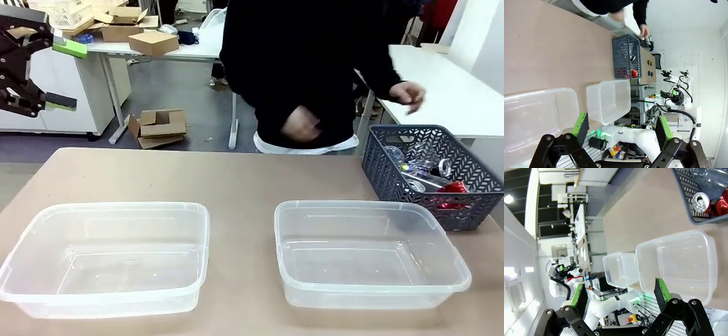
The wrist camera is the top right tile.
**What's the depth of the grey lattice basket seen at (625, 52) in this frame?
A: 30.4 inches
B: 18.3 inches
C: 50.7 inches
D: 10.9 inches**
A

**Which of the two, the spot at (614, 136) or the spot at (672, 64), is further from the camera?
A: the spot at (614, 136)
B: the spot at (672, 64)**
B

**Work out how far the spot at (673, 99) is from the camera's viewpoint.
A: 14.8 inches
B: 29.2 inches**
B

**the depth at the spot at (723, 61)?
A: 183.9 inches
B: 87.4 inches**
B

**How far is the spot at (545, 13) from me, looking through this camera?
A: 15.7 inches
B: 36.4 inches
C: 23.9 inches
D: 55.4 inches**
A

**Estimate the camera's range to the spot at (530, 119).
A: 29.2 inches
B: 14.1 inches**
B

